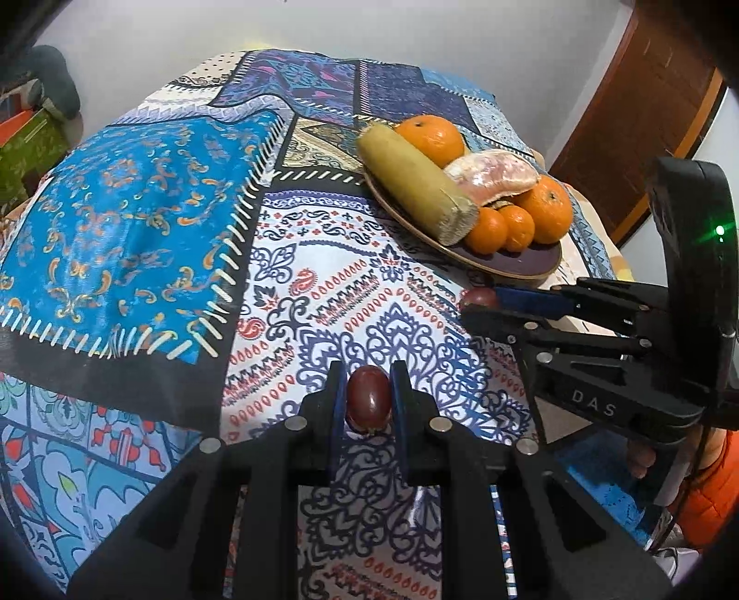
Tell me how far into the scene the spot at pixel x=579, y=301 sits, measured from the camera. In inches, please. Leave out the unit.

5.6

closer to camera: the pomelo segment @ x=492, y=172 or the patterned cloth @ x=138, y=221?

patterned cloth

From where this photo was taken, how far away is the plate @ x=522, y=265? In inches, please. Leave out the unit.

7.8

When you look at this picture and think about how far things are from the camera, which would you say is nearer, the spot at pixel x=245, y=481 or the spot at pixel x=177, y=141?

spot at pixel x=245, y=481

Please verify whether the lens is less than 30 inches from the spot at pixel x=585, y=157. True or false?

false

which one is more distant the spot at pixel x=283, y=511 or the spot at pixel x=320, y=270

spot at pixel x=320, y=270

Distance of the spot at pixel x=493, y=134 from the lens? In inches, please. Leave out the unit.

16.2

